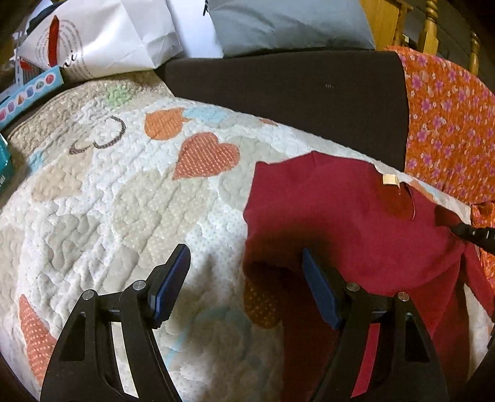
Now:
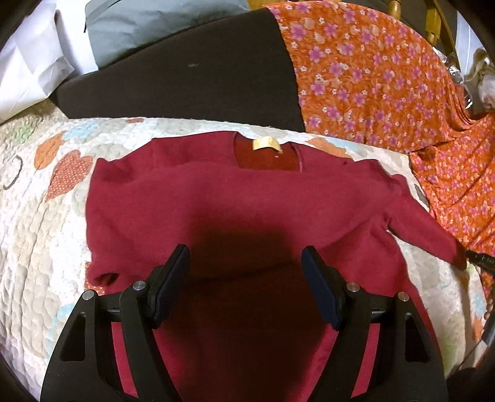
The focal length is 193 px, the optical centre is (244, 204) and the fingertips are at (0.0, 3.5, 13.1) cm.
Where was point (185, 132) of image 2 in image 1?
[327, 150]
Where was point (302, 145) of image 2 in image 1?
[411, 187]
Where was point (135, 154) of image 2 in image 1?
[300, 161]
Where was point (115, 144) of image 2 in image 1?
[261, 142]
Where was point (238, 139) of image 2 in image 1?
[373, 172]
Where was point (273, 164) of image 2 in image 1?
[394, 200]
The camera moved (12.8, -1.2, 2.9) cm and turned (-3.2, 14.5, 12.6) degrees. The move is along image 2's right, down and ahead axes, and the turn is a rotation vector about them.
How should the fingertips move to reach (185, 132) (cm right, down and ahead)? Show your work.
Same point in image 1: (327, 150)
Lens distortion: too large to triangulate
Depth by eye ≈ 27.7 cm
Right of the camera ≈ -9.2 cm
Down from the camera ≈ -11.4 cm
From the fingertips = (right, down, depth) − fingertips = (-9.2, -11.4, 27.7) − (0.0, 3.5, 13.1) = (-9.2, -14.9, 14.6) cm
Between the fingers? no
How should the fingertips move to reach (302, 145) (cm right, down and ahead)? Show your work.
Same point in image 1: (411, 187)
Lens distortion: too large to triangulate
Depth by eye ≈ 28.4 cm
Right of the camera ≈ 9.2 cm
Down from the camera ≈ -9.3 cm
From the fingertips = (right, down, depth) − fingertips = (9.2, -9.3, 28.4) − (0.0, 3.5, 13.1) = (9.2, -12.8, 15.3) cm
Between the fingers? no
